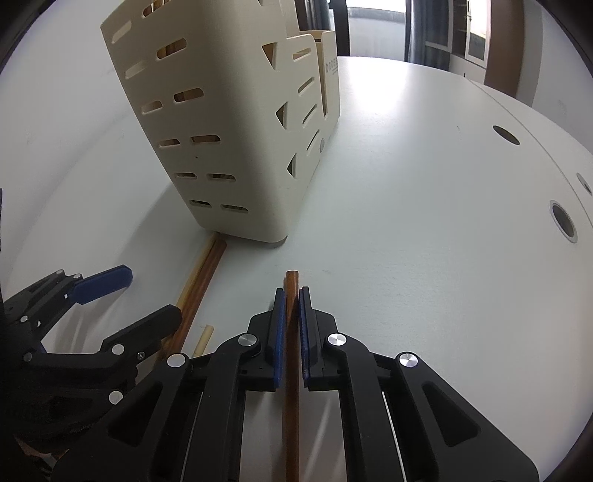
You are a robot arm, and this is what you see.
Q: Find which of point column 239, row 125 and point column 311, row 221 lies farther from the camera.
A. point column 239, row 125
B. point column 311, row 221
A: B
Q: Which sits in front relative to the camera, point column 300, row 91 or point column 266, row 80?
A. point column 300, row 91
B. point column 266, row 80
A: B
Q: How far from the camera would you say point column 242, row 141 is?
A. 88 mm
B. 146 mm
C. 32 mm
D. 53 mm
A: A
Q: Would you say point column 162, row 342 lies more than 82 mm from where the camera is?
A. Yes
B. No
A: A
